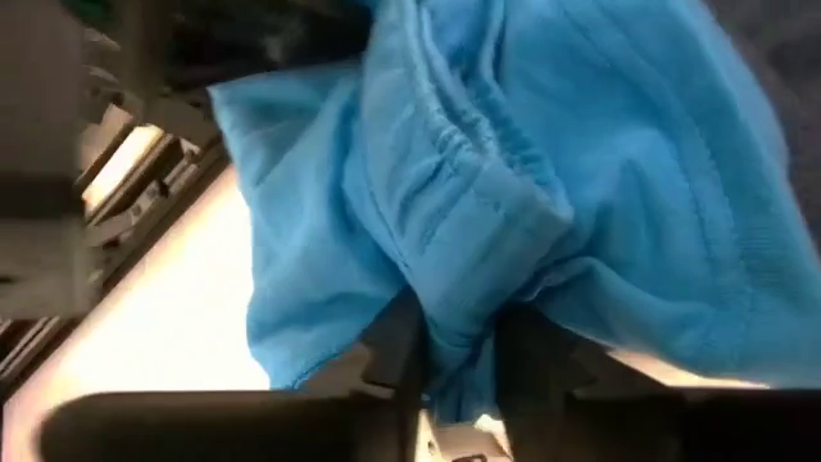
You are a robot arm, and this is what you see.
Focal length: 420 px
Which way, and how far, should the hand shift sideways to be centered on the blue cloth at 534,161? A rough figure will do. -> right 0.02 metres
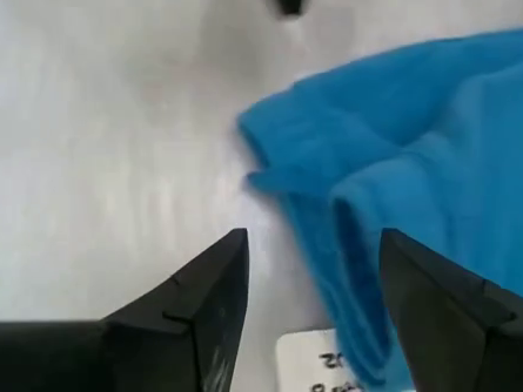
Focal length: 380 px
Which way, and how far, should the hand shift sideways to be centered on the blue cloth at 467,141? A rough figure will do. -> right 0.08 metres
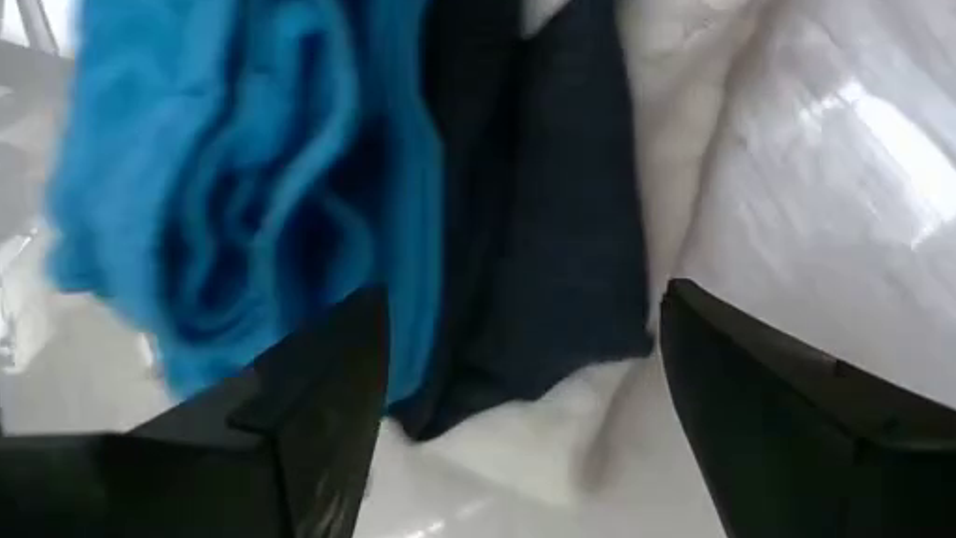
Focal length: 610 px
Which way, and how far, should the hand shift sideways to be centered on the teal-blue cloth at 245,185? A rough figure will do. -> left 0.06 metres
